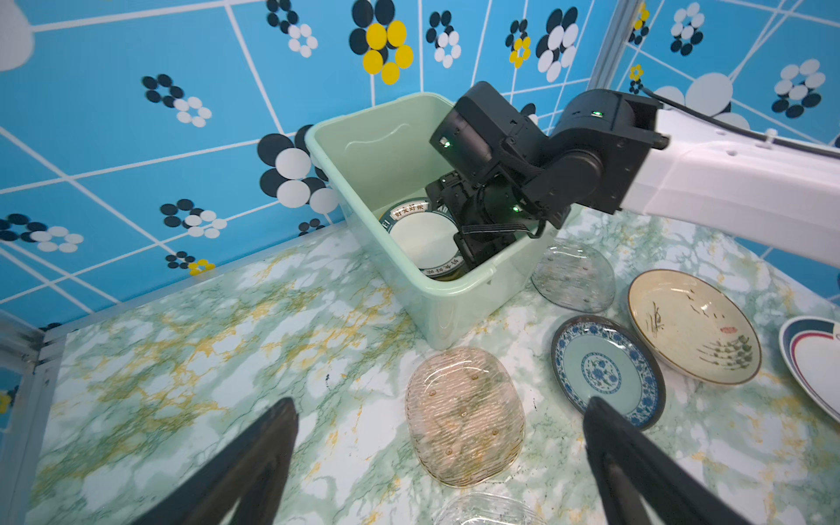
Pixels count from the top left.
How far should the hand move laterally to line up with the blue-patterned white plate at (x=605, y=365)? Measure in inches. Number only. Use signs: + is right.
10

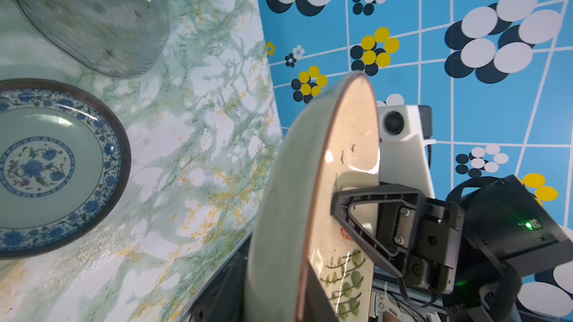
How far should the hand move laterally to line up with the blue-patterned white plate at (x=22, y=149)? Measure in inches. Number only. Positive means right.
-9

